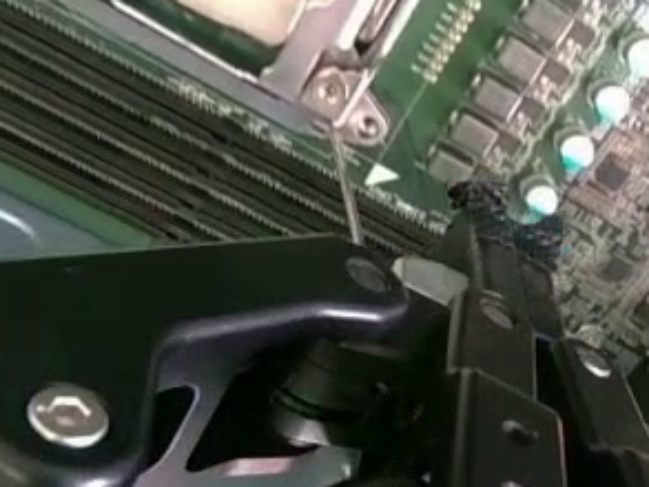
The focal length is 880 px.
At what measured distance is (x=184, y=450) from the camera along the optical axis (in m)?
0.10

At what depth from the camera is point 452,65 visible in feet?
0.68

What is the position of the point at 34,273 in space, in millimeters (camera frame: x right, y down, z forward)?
(-28, 3, 88)

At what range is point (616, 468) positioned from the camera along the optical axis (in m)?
0.09

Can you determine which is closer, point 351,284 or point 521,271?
point 351,284

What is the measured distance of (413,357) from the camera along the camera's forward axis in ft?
0.36

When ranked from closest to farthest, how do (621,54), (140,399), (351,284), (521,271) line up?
1. (140,399)
2. (351,284)
3. (521,271)
4. (621,54)

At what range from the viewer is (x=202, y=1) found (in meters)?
0.20

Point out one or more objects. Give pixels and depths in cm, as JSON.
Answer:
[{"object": "thin silvery metal rod", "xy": [348, 182], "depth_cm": 22.2}]

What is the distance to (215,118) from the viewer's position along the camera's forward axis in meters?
0.22

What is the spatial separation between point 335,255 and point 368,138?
106 mm

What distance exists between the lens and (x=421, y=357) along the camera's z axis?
4.41 inches

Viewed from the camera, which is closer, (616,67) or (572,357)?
(572,357)

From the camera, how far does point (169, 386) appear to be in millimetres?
91

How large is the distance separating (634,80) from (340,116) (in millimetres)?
69

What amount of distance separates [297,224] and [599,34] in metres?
0.09

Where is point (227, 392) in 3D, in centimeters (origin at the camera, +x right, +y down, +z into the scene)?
(-1.2, 1.8, 10.8)
